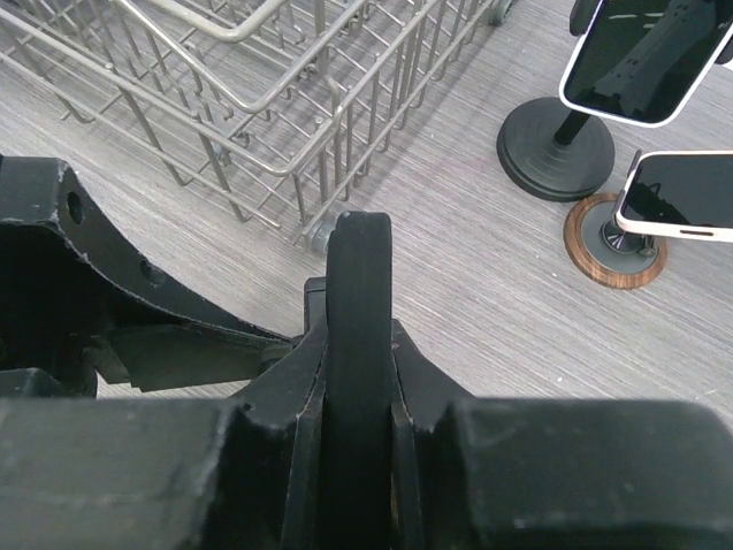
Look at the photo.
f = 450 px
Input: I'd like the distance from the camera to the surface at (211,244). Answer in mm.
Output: 389 mm.
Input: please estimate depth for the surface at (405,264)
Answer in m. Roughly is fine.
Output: 0.39 m.
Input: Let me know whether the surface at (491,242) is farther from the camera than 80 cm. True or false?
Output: False.
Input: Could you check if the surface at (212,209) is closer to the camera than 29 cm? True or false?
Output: False.
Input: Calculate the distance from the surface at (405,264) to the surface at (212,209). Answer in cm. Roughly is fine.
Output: 18 cm.
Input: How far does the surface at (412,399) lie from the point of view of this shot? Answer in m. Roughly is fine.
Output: 0.08 m.
